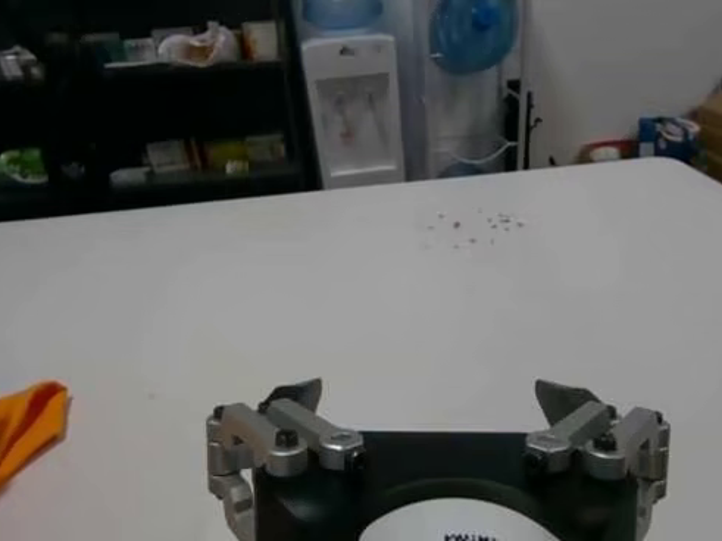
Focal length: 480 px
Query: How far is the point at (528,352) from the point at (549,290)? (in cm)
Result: 8.6 cm
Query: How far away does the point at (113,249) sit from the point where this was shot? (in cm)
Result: 58.5 cm
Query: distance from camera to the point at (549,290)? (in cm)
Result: 40.6 cm
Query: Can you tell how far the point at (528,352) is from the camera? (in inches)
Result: 13.6 in
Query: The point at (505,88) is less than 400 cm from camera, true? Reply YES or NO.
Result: YES
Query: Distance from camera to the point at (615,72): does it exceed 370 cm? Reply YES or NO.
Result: NO
